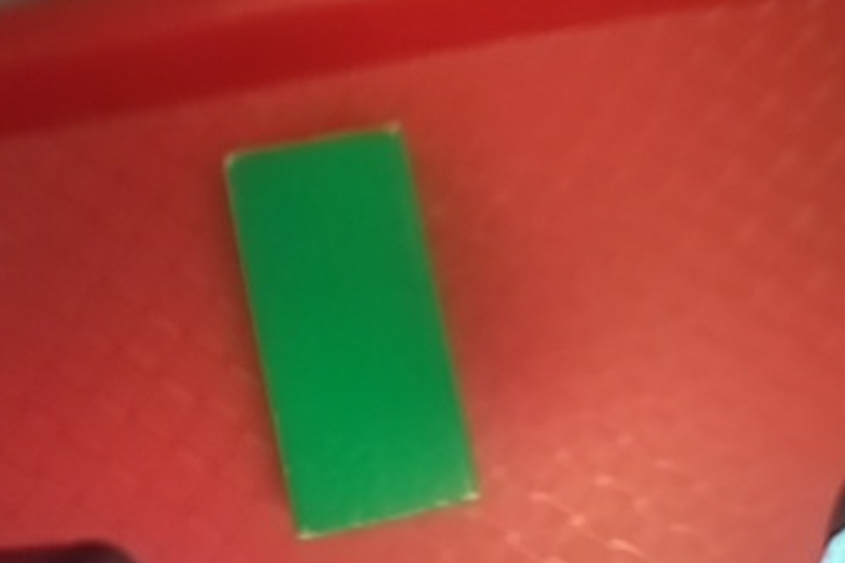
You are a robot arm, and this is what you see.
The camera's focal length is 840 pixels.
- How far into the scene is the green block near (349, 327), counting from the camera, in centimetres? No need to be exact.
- I'd estimate 13 cm.
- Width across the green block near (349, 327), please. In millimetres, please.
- Just about 29 mm.
